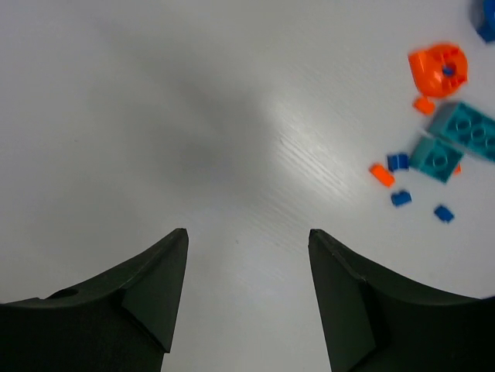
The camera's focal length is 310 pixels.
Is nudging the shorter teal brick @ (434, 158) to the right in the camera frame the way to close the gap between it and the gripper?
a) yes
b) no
b)
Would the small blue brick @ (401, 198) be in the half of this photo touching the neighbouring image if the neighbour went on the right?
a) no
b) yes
b)
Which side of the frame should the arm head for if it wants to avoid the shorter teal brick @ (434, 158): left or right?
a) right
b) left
b)
